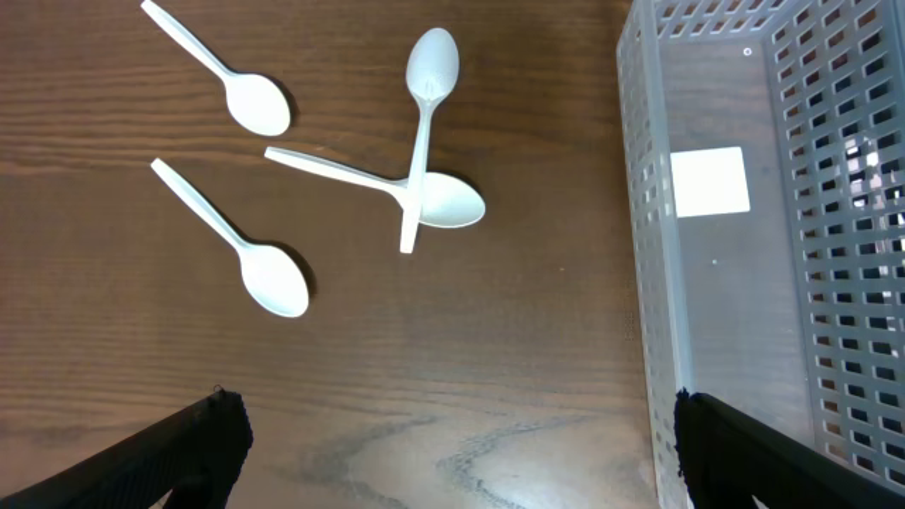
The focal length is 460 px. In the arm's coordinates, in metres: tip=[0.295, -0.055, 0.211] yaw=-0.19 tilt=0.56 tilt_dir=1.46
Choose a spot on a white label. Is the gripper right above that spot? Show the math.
White label: pixel (709, 170)
Spot straight below the gripper: (469, 337)
Error right in the picture ≈ 0.164 m
Error up in the picture ≈ 0.115 m
Picture right, in the arm's axes = (cos(yaw), sin(yaw)) = (cos(-0.19), sin(-0.19)) = (0.982, -0.189)
Picture up, in the arm's axes = (-sin(yaw), cos(yaw)) = (0.189, 0.982)
Move = error right × picture right + error up × picture up = 0.164 × (0.982, -0.189) + 0.115 × (0.189, 0.982) = (0.183, 0.082) m
Target = tip + move = (0.295, -0.055) + (0.183, 0.082) = (0.478, 0.027) m
Distance to move = √(0.183² + 0.082²) = 0.201 m
Lined up (within 0.02 m)? 0.201 ≥ 0.02, so no
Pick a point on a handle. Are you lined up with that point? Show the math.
Handle: pixel (187, 192)
Spot straight below the gripper: (469, 337)
Error right in the picture ≈ -0.209 m
Error up in the picture ≈ 0.103 m
Picture right, in the arm's axes = (cos(yaw), sin(yaw)) = (cos(-0.19), sin(-0.19)) = (0.982, -0.189)
Picture up, in the arm's axes = (-sin(yaw), cos(yaw)) = (0.189, 0.982)
Move = error right × picture right + error up × picture up = -0.209 × (0.982, -0.189) + 0.103 × (0.189, 0.982) = (-0.186, 0.141) m
Target = tip + move = (0.295, -0.055) + (-0.186, 0.141) = (0.109, 0.086) m
Distance to move = √((-0.186)² + 0.141²) = 0.233 m
Lined up (within 0.02 m)? 0.233 ≥ 0.02, so no
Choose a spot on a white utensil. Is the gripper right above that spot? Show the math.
White utensil: pixel (272, 275)
Spot straight below the gripper: (469, 337)
Error right in the picture ≈ -0.138 m
Error up in the picture ≈ 0.043 m
Picture right, in the arm's axes = (cos(yaw), sin(yaw)) = (cos(-0.19), sin(-0.19)) = (0.982, -0.189)
Picture up, in the arm's axes = (-sin(yaw), cos(yaw)) = (0.189, 0.982)
Move = error right × picture right + error up × picture up = -0.138 × (0.982, -0.189) + 0.043 × (0.189, 0.982) = (-0.127, 0.068) m
Target = tip + move = (0.295, -0.055) + (-0.127, 0.068) = (0.168, 0.013) m
Distance to move = √((-0.127)² + 0.068²) = 0.144 m
Lined up (within 0.02 m)? 0.144 ≥ 0.02, so no
